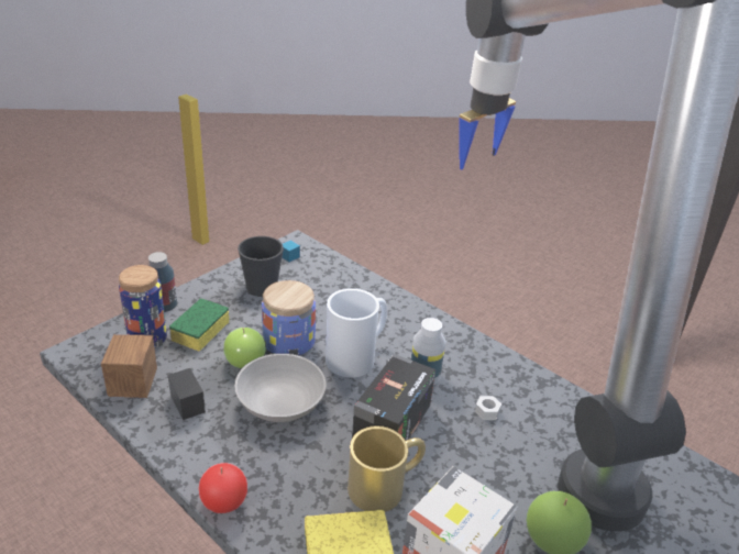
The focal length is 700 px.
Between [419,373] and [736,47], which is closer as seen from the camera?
[736,47]

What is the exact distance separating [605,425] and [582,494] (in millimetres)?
121

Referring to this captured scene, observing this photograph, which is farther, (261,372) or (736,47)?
(261,372)

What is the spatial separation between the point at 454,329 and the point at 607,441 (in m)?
0.42

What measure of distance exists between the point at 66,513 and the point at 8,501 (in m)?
0.18

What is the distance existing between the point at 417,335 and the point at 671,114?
0.50 metres

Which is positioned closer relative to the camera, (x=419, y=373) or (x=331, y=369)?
(x=419, y=373)

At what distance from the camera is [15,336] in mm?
2516

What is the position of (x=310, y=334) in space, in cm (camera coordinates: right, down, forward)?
(-9.4, 9.2, 111.5)

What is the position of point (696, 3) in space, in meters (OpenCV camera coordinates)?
(0.283, -0.237, 0.626)

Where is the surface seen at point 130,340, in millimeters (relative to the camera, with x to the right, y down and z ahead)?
(-356, 94, 1030)

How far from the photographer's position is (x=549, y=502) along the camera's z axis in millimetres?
843

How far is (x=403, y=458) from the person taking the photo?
863 millimetres

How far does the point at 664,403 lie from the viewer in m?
0.84

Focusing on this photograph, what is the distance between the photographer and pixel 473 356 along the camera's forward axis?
1152 mm

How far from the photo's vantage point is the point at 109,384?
1008 millimetres

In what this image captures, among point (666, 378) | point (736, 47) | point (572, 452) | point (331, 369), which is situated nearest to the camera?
point (736, 47)

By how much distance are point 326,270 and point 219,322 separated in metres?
0.26

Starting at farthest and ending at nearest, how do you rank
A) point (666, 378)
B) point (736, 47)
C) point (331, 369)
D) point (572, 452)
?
point (331, 369), point (572, 452), point (666, 378), point (736, 47)

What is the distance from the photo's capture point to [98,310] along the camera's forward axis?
267.2cm

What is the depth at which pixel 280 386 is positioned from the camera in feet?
3.48

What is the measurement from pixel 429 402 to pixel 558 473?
0.654 feet

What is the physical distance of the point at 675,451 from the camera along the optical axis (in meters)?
0.85
